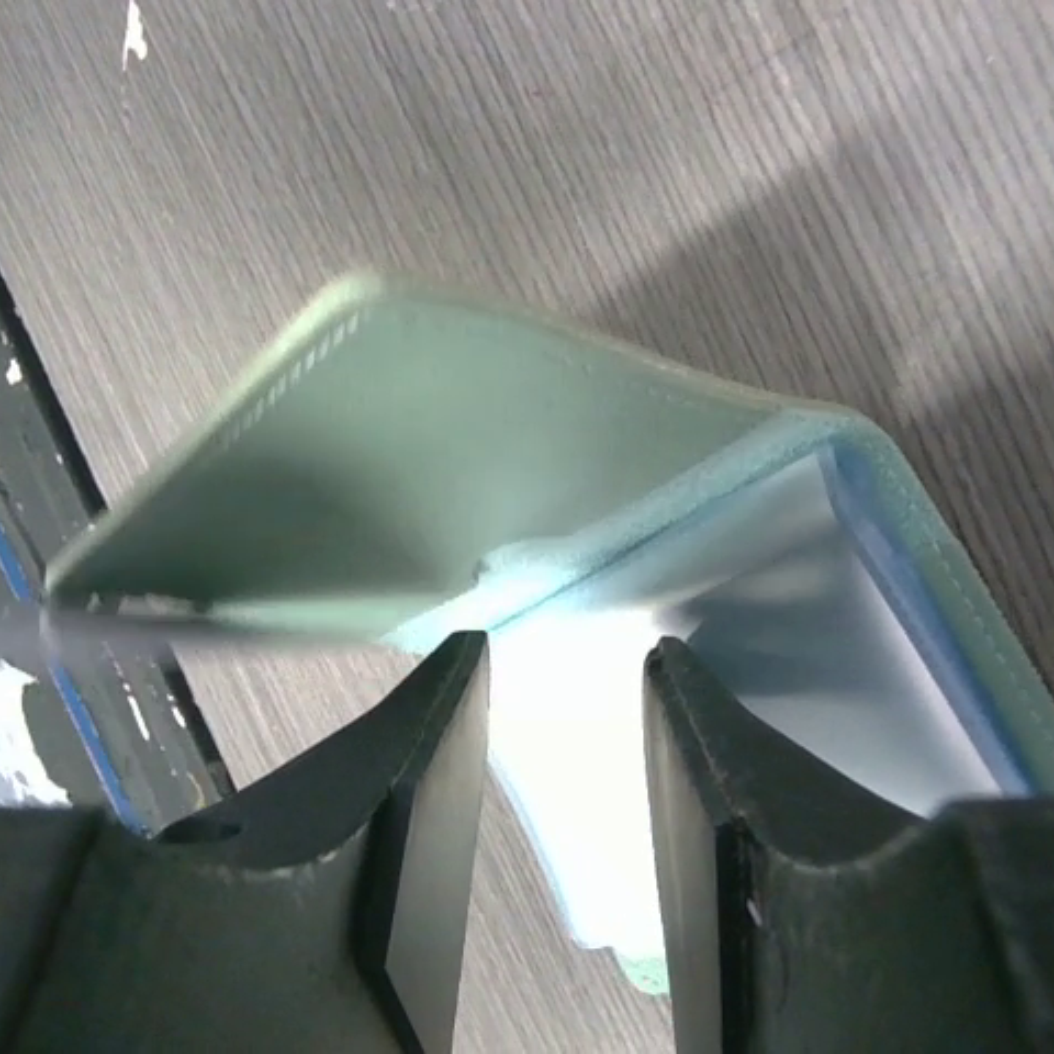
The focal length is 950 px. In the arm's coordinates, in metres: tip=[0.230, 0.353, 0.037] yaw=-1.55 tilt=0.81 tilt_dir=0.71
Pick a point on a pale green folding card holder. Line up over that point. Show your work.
Pale green folding card holder: at (457, 471)
Spot straight below the gripper: (617, 620)
Error right in the image ~ 0.002 m
Error up in the image ~ 0.034 m
Image right, in the arm's axes = (cos(yaw), sin(yaw)) = (cos(-1.55), sin(-1.55)) = (0.021, -1.000)
Image up, in the arm's axes = (-sin(yaw), cos(yaw)) = (1.000, 0.021)
Move = error right * image right + error up * image up = 0.002 * (0.021, -1.000) + 0.034 * (1.000, 0.021) = (0.034, -0.001) m
Goal = tip + move = (0.230, 0.353) + (0.034, -0.001) = (0.264, 0.352) m
Length of the move = sqrt(0.034**2 + (-0.001)**2) = 0.034 m
Lined up before moving (within 0.02 m)? 0.034 >= 0.02, so no
